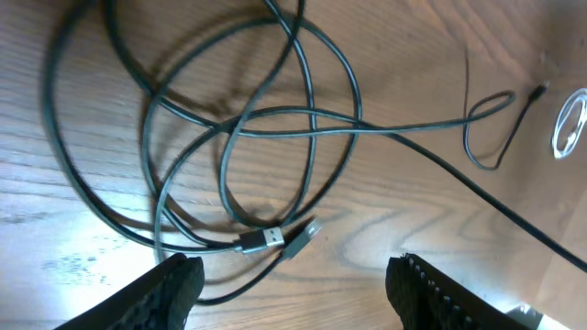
the black USB plug at (258, 239) depth estimate: 21.9 centimetres
the black USB plug at (258, 239) left or right of hand: Left
